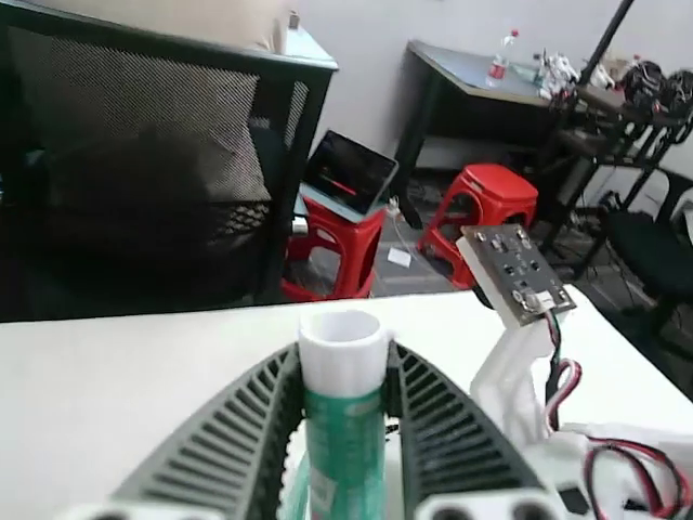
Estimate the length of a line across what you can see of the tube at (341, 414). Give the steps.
True size ≈ 1.9 cm
Edge pixels: (306, 414), (383, 414)
Size in pixels = 383 - 306 = 77 px
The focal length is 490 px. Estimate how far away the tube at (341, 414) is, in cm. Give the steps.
Distance = focal length · true size / size in pixels = 490 · 1.9 / 77 = 12.1 cm
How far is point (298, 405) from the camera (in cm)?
11.8
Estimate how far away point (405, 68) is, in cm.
242.0
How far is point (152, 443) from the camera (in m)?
0.427
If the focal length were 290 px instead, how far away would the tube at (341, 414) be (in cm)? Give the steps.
Distance = focal length · true size / size in pixels = 290 · 1.9 / 77 = 7.2 cm
